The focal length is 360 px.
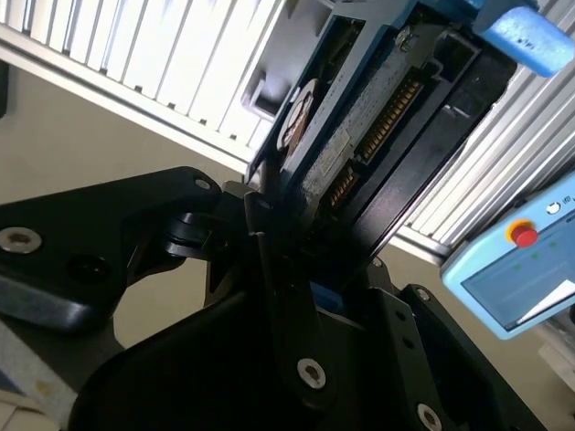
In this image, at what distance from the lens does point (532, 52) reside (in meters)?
0.081

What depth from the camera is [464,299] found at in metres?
0.559

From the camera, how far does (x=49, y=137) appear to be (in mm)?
1303

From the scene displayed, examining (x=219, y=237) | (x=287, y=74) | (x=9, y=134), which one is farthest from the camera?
(x=9, y=134)

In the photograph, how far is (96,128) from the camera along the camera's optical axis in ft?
4.205

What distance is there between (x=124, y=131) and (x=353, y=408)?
139.6 cm

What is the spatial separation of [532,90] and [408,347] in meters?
0.464

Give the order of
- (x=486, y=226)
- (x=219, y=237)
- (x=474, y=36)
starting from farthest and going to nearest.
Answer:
(x=486, y=226) → (x=219, y=237) → (x=474, y=36)

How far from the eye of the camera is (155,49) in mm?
407

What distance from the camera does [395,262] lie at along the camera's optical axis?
1.570 meters

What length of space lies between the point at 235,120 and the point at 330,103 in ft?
1.109

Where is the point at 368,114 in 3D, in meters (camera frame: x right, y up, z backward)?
(0.024, 0.030, -0.109)

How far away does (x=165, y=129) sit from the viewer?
0.458m

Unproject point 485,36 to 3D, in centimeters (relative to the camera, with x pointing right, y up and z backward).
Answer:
(4.5, 4.1, -8.1)

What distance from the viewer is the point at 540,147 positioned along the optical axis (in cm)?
46.4

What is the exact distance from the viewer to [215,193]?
0.112 metres

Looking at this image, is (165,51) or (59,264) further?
(165,51)

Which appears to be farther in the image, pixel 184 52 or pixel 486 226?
pixel 486 226

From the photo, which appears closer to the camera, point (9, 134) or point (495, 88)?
point (495, 88)

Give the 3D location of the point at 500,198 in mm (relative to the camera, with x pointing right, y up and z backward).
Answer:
(298, 24, -504)

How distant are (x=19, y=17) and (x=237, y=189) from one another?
0.423 meters

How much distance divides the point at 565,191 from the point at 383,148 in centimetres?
49.1

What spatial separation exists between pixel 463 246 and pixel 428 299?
454 millimetres
